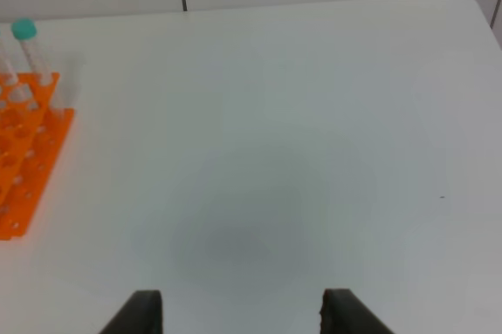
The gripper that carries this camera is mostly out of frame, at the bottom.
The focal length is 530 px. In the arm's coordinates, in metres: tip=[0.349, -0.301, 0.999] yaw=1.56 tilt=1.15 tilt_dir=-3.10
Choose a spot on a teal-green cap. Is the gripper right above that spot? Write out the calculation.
Teal-green cap: pixel (24, 29)
Going straight down, the gripper lands: below the image
Gap right in the image ≈ -0.181 m
Gap up in the image ≈ 0.366 m
Image right, in the arm's axes = (cos(yaw), sin(yaw)) = (cos(1.56), sin(1.56)) = (0.011, 1.000)
Image up, in the arm's axes = (-sin(yaw), cos(yaw)) = (-1.000, 0.011)
Move = gap right × image right + gap up × image up = -0.181 × (0.011, 1.000) + 0.366 × (-1.000, 0.011) = (-0.368, -0.177) m
New position = tip + move = (0.349, -0.301) + (-0.368, -0.177) = (-0.019, -0.478) m
Distance to move = √((-0.368)² + (-0.177)²) = 0.408 m
Lined up (within 0.02 m)? 0.408 ≥ 0.02, so no
